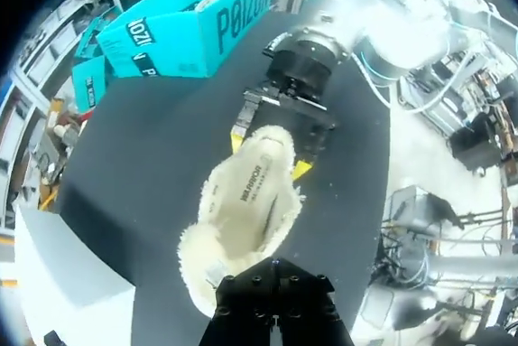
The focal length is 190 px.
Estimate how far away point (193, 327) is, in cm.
21.6
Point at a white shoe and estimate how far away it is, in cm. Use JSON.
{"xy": [249, 207], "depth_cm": 24.8}
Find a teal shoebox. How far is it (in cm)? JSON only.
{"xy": [208, 36], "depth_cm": 23.0}
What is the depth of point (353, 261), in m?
0.268
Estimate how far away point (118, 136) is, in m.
0.266
